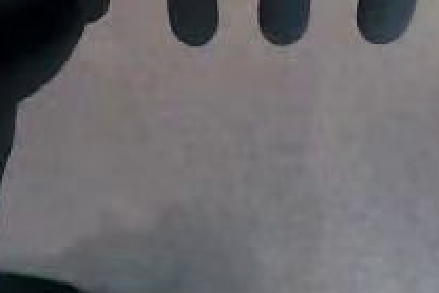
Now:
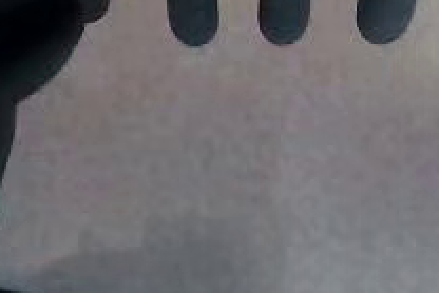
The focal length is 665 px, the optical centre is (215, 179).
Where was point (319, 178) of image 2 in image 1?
[357, 148]
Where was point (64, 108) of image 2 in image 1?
[94, 89]
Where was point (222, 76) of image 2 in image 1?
[253, 49]
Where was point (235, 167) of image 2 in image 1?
[271, 141]
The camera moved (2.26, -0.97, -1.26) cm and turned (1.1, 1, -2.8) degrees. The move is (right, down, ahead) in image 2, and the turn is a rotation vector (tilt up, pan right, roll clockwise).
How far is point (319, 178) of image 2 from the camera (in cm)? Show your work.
Same point in image 1: (357, 148)
Lens distortion: small
Corrected for the turn = (357, 148) rotated by (-1.1, -1, 2.8) degrees = (346, 168)
Disparity in x = 346 - 319 = 27 px
Pixels from centre = 346 - 215 = 131 px
Depth = (focal length · move right - pixels from centre · move ahead) / disparity = (665 · 2.26 - 131 · (-1.26)) / 27 = (1502.9 - (-165.06)) / 27 = 1667.96 / 27 = 61.8 cm
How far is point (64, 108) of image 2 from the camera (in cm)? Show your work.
Same point in image 1: (94, 89)
Lens distortion: small
Corrected for the turn = (94, 89) rotated by (-1.1, -1, 2.8) degrees = (87, 96)
Disparity in x = 87 - 64 = 23 px
Pixels from centre = 87 - 215 = -128 px
Depth = (focal length · move right - pixels from centre · move ahead) / disparity = (665 · 2.26 - (-128) · (-1.26)) / 23 = (1502.9 - 161.28) / 23 = 1341.62 / 23 = 58.3 cm
